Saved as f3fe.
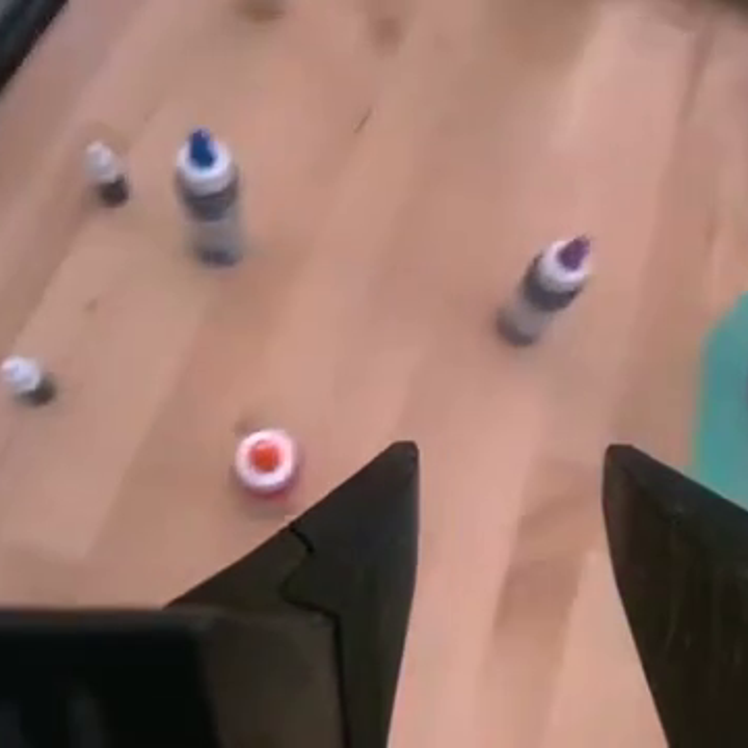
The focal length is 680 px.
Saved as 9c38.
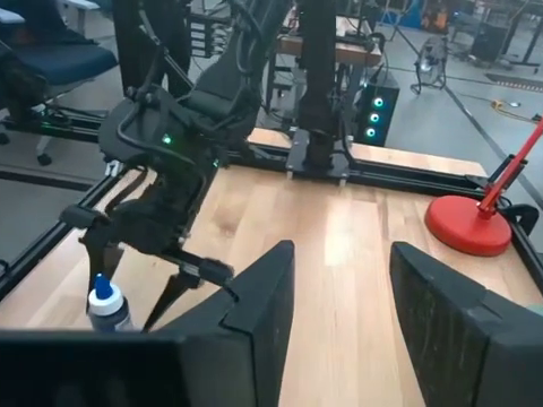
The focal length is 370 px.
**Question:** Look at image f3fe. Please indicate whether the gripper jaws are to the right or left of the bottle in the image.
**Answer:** Left

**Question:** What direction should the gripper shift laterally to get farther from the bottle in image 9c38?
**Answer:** Right

